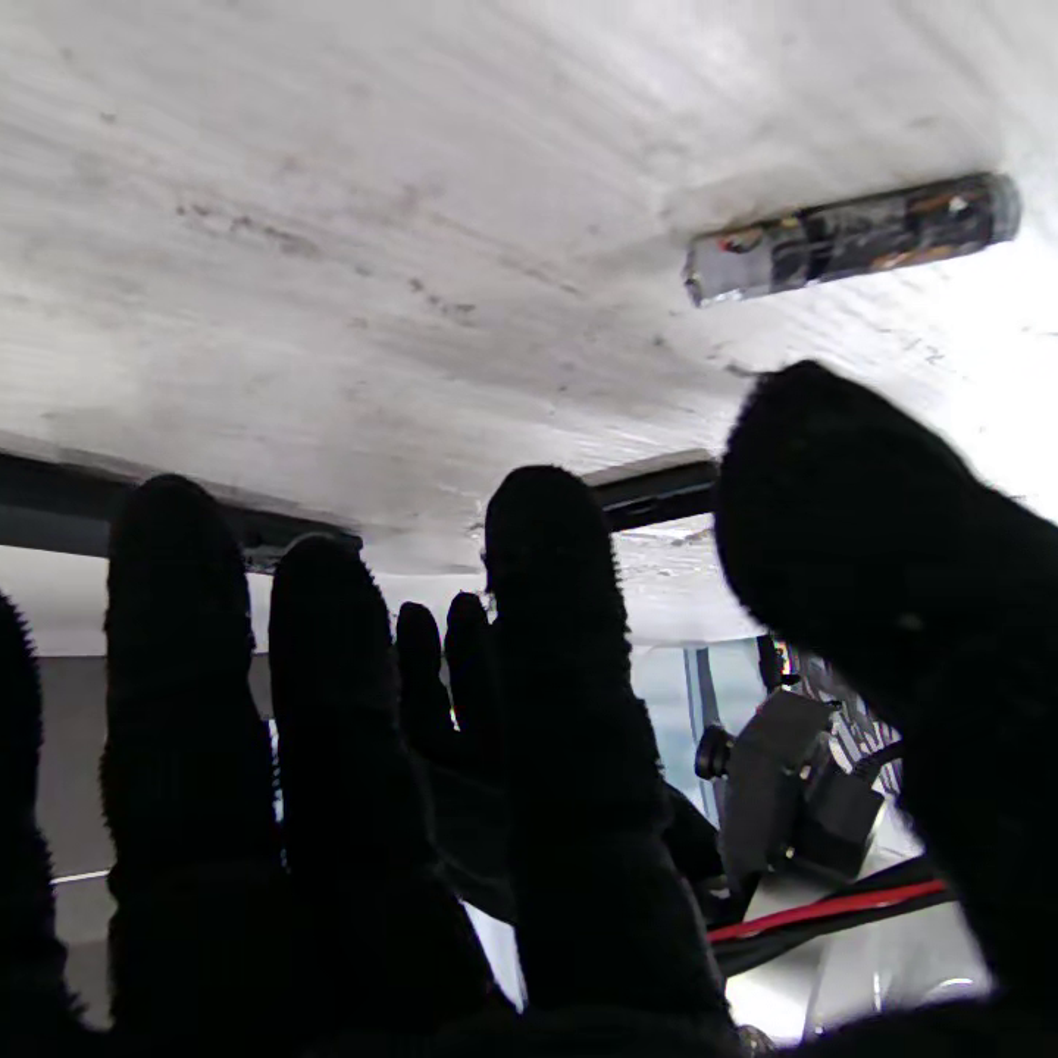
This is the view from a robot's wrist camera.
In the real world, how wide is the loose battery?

approx. 0.4 in

